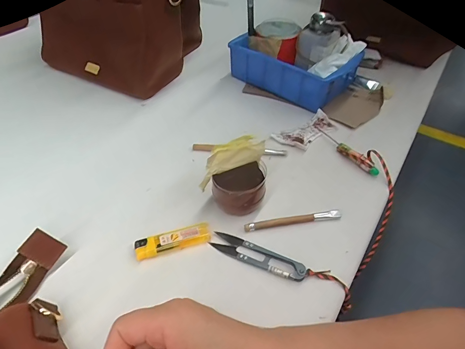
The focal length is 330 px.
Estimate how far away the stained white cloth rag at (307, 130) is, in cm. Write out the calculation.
Opposite edges: (278, 142), (327, 116)
Actual size across the view ~ 8.1 cm
Size in pixels = sqrt((327 - 278)**2 + (142 - 116)**2) = 55 px
Distance from the camera = focal length * actual size / size in pixels = 330 * 8.1 / 55 = 48.6 cm
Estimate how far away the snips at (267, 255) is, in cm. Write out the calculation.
Opposite edges: (213, 233), (309, 271)
Actual size across the view ~ 10.6 cm
Size in pixels = sqrt((309 - 213)**2 + (271 - 233)**2) = 103 px
Distance from the camera = focal length * actual size / size in pixels = 330 * 10.6 / 103 = 34.0 cm
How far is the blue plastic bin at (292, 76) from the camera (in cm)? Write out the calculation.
Opposite edges: (227, 46), (358, 67)
Actual size across the view ~ 22.5 cm
Size in pixels = sqrt((358 - 227)**2 + (67 - 46)**2) = 133 px
Distance from the camera = focal length * actual size / size in pixels = 330 * 22.5 / 133 = 55.8 cm
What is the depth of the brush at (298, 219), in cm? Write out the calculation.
Opposite edges: (243, 227), (341, 213)
Actual size across the view ~ 11.0 cm
Size in pixels = sqrt((341 - 243)**2 + (227 - 213)**2) = 99 px
Distance from the camera = focal length * actual size / size in pixels = 330 * 11.0 / 99 = 36.7 cm
